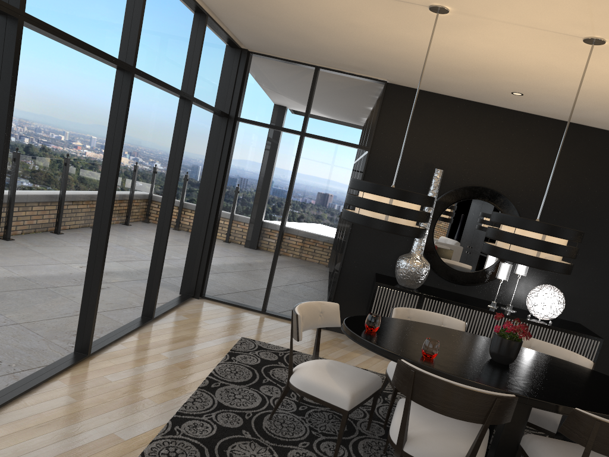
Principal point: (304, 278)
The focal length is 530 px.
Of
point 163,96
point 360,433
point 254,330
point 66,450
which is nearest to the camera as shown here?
point 66,450

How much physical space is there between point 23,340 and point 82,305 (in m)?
0.61

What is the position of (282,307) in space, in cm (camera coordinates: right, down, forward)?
(-25, 33, 599)

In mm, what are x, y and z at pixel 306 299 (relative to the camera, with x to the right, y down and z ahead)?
(24, 235, 5936)

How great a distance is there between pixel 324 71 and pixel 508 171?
85.9 inches

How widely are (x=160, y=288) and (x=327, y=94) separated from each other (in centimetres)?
266

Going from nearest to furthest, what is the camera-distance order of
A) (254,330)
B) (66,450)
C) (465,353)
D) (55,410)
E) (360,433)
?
(66,450), (55,410), (465,353), (360,433), (254,330)

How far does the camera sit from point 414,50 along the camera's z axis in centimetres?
407

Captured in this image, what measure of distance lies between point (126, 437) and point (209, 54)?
136 inches

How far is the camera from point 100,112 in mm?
3272

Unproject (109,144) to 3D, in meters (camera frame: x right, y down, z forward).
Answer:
(-1.29, -0.88, 3.47)

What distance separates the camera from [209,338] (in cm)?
481

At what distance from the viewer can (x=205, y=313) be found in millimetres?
5496

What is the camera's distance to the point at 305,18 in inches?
153

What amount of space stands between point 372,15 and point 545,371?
2.58 meters

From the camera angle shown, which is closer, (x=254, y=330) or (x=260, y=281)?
(x=254, y=330)

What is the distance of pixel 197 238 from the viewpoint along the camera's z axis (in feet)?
18.9

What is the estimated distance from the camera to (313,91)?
5.50 meters

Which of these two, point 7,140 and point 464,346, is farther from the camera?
point 464,346

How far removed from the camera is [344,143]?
18.2 ft

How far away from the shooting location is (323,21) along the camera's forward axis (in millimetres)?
3848

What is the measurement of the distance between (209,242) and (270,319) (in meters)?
1.09

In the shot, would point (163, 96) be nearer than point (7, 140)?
No
